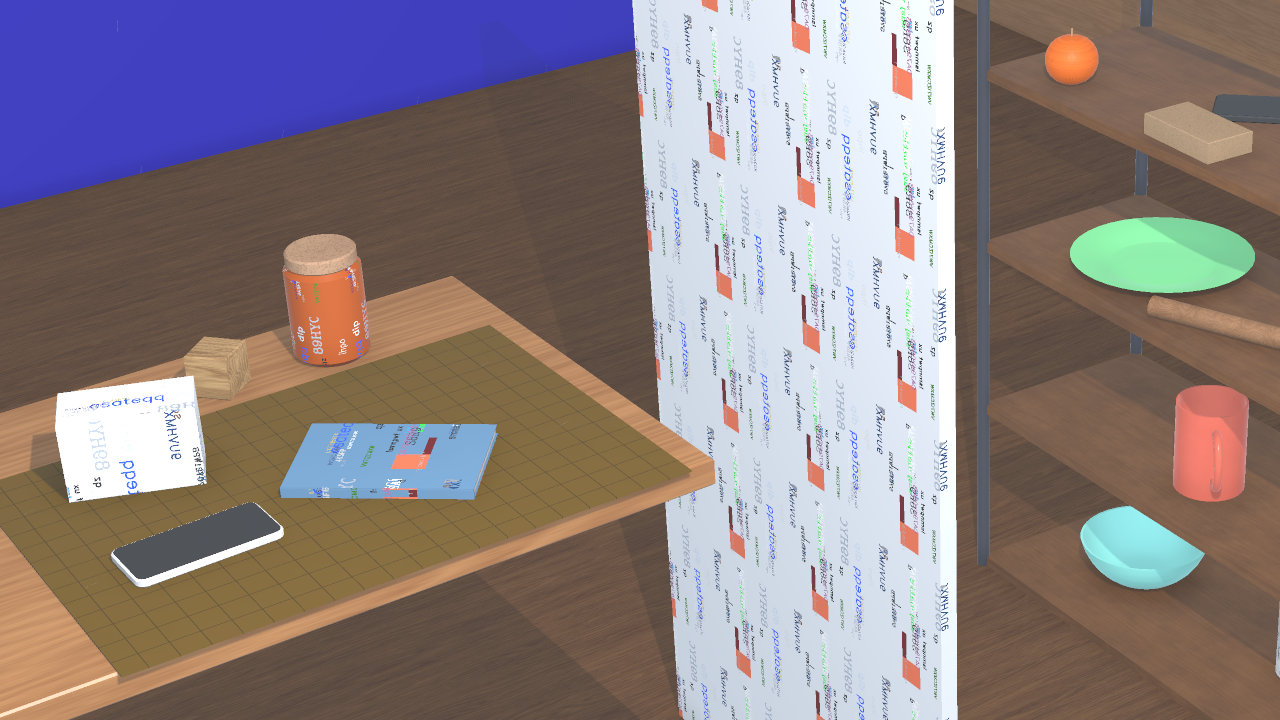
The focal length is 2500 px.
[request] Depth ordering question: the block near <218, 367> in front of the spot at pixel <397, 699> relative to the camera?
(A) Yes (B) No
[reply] (A)
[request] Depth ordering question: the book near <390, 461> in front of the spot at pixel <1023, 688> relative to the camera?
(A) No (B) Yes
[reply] (B)
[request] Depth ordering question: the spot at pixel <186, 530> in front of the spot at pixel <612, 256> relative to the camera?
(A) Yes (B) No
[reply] (A)
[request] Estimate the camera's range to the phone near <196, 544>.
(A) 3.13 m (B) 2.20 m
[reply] (B)
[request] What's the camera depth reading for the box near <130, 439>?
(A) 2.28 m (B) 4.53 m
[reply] (A)
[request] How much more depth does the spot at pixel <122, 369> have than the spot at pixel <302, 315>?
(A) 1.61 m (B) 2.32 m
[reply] (A)
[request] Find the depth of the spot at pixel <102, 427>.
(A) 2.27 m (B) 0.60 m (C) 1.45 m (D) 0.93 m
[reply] (A)
